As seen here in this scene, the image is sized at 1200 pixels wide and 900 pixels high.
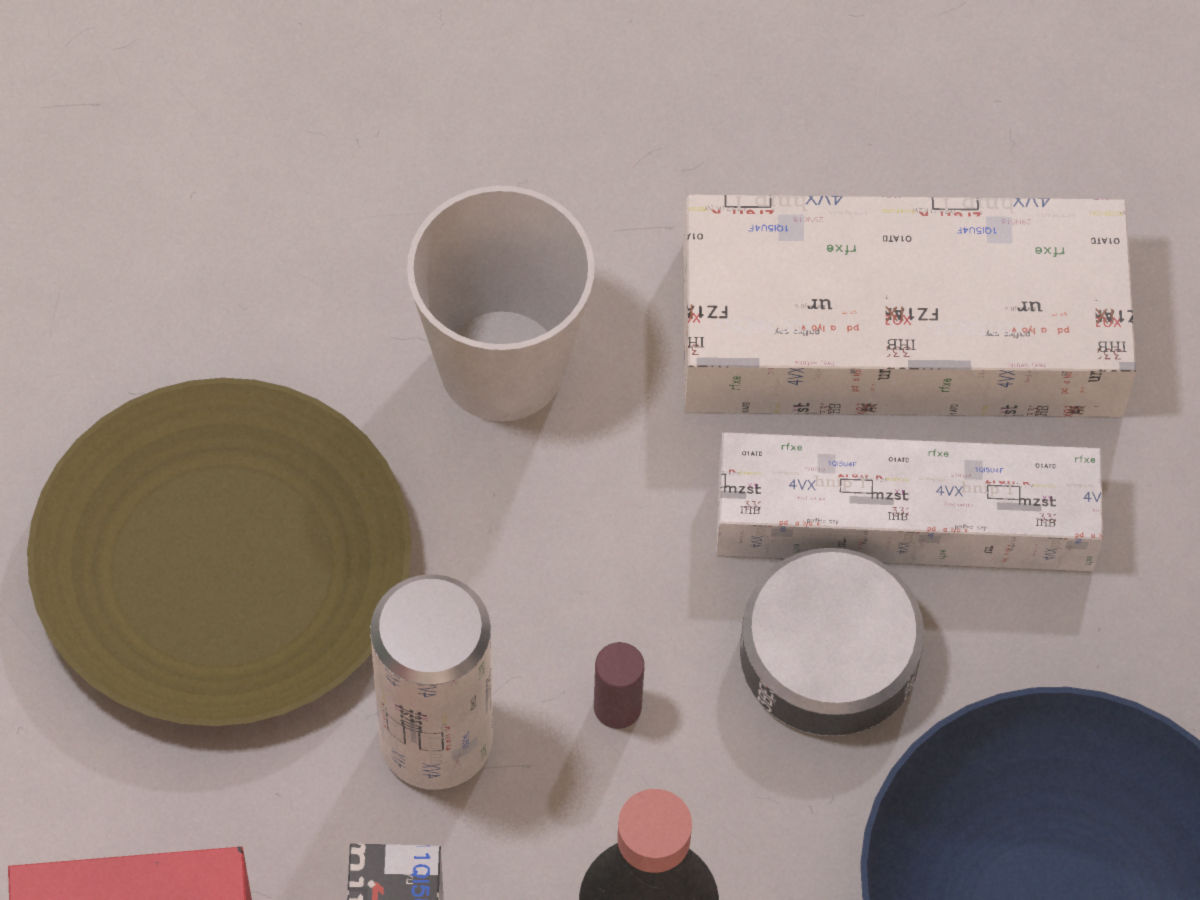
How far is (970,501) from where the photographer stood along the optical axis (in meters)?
1.96

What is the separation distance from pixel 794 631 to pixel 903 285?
0.18 meters

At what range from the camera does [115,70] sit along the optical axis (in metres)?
2.10

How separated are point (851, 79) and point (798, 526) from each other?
27.4 cm

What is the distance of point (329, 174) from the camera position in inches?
81.63

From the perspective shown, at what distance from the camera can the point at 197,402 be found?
1993 millimetres

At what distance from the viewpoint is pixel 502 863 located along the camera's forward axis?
191.2cm

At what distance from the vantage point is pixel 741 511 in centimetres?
195.2

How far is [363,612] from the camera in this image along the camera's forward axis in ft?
6.40

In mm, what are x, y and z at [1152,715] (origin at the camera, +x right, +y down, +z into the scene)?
(252, 121, 1888)

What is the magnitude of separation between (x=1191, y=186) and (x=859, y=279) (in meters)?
0.20

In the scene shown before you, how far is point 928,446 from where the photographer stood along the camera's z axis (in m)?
1.97

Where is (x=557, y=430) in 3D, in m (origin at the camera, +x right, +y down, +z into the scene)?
(-0.021, -0.009, 2.012)

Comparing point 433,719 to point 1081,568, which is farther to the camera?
point 1081,568

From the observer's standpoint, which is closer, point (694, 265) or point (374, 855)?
point (374, 855)

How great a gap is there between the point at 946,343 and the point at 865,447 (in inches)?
2.55
